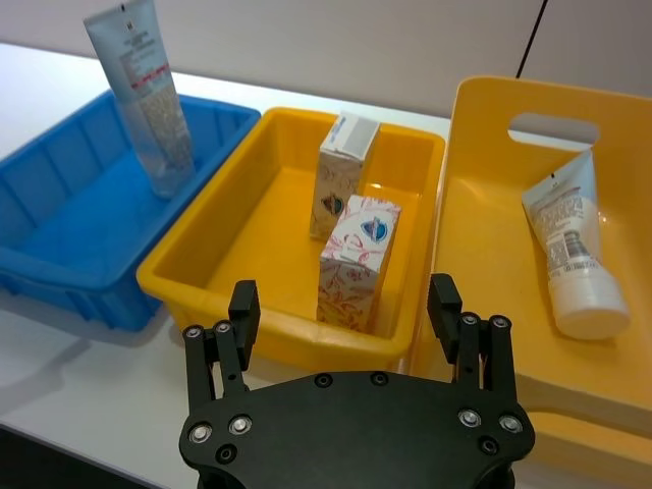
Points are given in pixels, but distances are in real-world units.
| the point at (102, 458)–the point at (316, 323) distance | 16.6 centimeters |
| dist the point at (132, 262) to the point at (552, 133) | 49.1 centimeters |
| the point at (557, 39) range from camera | 42.0 centimeters |
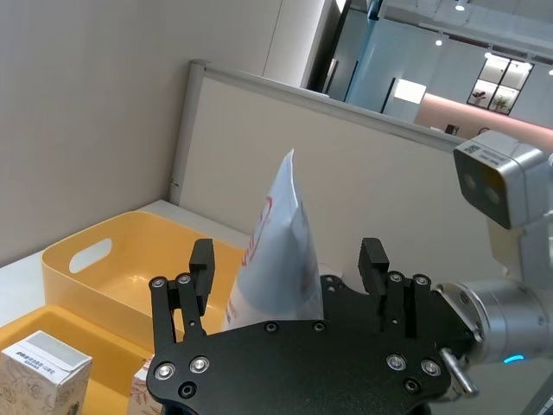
| the point at (441, 125)–the point at (109, 109) distance | 322.5 centimeters |
| dist the point at (344, 168) to the point at (487, 28) | 311.3 centimeters |
| the point at (109, 109) range from camera | 57.0 centimeters |
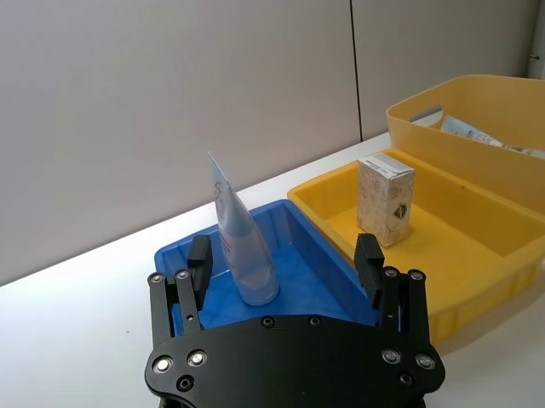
| the point at (371, 252)–the point at (319, 69) distance | 46.2 centimeters |
| dist the point at (102, 37) to the point at (305, 363) | 44.4 centimeters |
| the point at (305, 363) range from camera | 10.9 centimeters |
